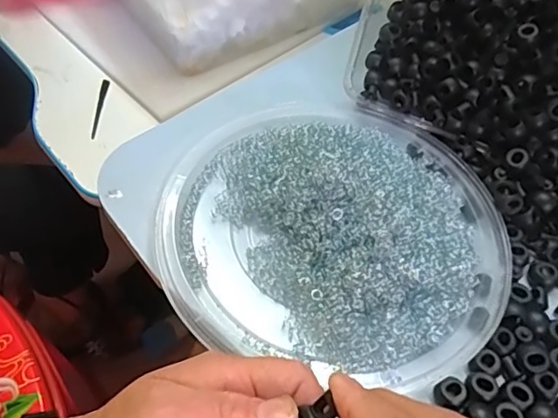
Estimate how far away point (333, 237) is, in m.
0.359
